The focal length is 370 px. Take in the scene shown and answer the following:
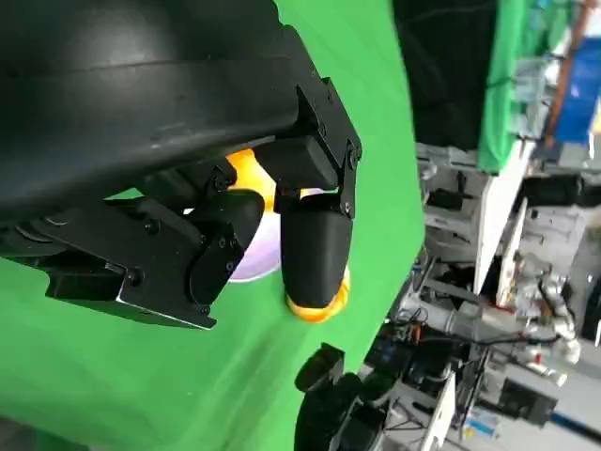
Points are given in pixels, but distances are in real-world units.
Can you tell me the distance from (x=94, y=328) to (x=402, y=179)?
0.534m

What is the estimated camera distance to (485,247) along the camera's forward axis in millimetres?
1300

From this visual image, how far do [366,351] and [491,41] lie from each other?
687 millimetres

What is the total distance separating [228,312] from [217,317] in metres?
0.014

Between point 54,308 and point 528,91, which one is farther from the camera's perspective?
point 528,91

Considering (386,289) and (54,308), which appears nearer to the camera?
(54,308)

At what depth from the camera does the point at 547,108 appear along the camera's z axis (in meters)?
0.854

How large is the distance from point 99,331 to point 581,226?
3901 mm

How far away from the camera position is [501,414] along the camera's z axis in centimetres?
269.1

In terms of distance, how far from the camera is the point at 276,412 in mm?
478

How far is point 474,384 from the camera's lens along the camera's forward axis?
269.8 cm

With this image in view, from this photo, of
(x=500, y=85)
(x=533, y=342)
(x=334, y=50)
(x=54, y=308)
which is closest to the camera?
(x=54, y=308)

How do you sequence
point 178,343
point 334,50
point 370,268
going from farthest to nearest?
point 370,268, point 334,50, point 178,343

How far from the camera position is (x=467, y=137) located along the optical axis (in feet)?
3.109

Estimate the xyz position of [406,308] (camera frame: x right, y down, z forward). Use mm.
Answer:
(712, 581, 2622)

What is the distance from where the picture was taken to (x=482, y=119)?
2.908 ft

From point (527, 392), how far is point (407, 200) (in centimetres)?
263.4

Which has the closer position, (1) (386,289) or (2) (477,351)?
(1) (386,289)

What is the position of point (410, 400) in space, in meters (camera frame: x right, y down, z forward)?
(0.626, 1.038, 2.187)

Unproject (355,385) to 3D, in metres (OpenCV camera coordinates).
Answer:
(0.050, 0.160, 0.370)

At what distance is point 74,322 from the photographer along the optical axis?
0.798ft

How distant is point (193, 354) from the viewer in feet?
1.107

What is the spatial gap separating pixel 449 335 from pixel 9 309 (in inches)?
105.77
